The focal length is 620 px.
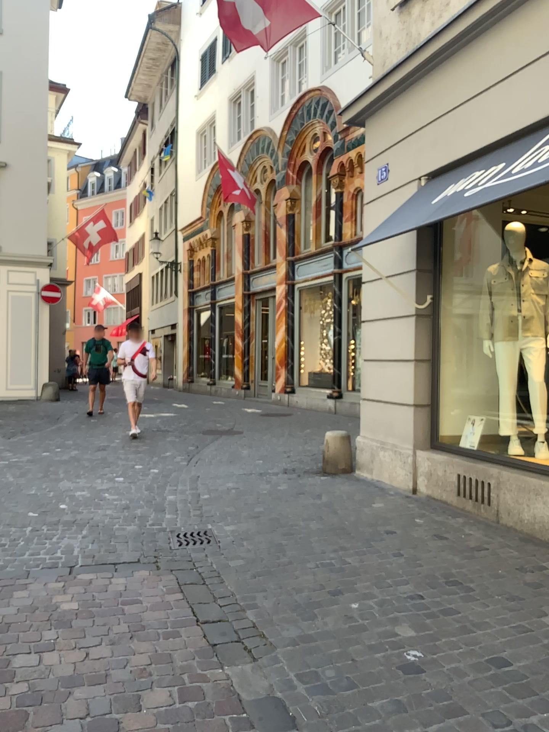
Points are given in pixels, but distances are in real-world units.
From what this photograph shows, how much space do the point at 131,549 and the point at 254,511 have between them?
3.80 feet

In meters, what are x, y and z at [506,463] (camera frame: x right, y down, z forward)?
(1.67, 0.72, 4.46)

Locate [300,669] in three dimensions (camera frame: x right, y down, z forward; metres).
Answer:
(0.10, 1.26, 2.55)

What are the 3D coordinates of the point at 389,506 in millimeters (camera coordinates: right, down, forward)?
(909, 1142, 4949)

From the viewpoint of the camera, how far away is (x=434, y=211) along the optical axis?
428cm

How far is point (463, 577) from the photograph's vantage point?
137 inches

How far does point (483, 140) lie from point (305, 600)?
11.5 feet

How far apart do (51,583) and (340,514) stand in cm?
222

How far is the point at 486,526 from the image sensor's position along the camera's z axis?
4391 millimetres

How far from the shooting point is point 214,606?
3180 millimetres

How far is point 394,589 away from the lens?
3.34m

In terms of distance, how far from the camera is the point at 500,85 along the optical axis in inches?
176

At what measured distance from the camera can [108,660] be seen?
2.57 metres

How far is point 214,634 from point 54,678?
0.73 meters

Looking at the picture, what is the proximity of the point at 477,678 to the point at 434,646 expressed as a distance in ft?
0.90

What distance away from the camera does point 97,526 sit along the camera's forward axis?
14.7 ft

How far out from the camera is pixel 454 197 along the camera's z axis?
13.9 feet
